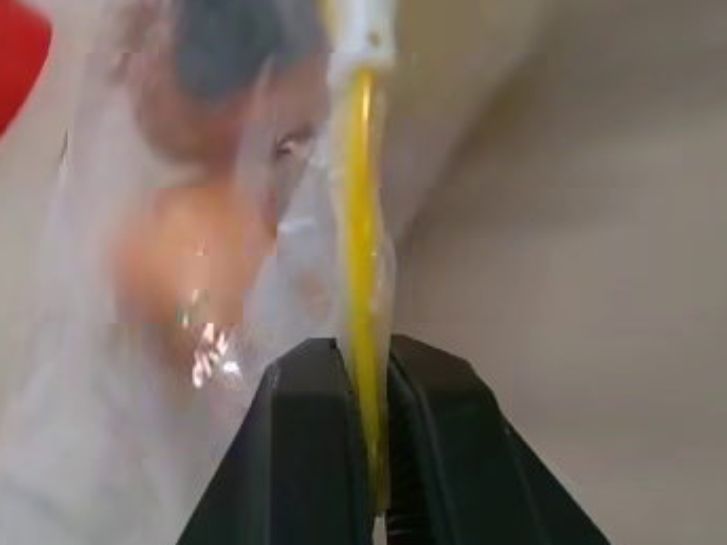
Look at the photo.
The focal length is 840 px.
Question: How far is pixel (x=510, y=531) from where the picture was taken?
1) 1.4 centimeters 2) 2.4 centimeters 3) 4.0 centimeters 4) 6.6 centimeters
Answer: 4) 6.6 centimeters

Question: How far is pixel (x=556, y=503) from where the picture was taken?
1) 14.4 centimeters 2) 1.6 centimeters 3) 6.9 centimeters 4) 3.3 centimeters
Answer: 3) 6.9 centimeters

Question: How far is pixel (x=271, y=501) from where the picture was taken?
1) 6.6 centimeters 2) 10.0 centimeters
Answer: 1) 6.6 centimeters

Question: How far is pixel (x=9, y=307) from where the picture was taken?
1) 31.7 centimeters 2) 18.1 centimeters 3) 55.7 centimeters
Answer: 1) 31.7 centimeters

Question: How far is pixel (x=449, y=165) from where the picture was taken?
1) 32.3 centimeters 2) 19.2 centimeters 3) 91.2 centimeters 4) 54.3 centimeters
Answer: 2) 19.2 centimeters

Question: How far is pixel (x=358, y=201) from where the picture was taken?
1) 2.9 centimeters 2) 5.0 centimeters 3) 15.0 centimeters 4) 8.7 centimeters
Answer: 4) 8.7 centimeters

